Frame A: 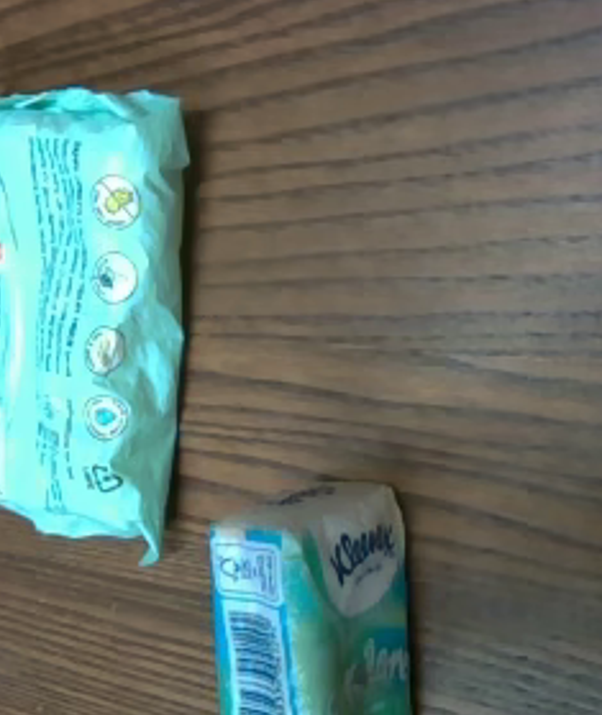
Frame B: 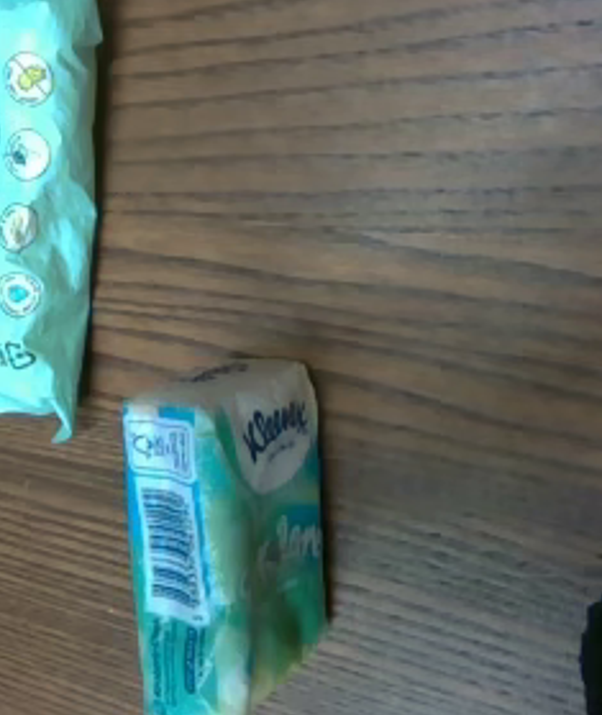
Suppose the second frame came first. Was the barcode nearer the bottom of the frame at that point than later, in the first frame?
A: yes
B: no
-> B
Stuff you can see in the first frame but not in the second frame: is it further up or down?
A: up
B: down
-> A
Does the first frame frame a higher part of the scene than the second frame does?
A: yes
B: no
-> A
